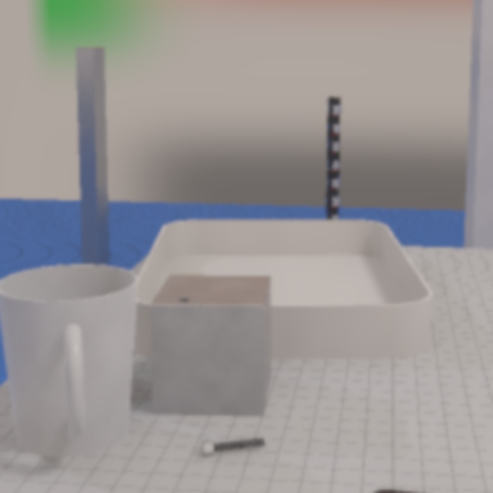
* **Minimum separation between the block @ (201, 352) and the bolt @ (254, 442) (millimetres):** 47
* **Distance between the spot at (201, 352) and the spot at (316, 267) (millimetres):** 413
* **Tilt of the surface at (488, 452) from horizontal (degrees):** 0
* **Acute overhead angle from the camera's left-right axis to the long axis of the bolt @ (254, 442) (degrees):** 12
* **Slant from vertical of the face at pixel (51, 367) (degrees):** 5
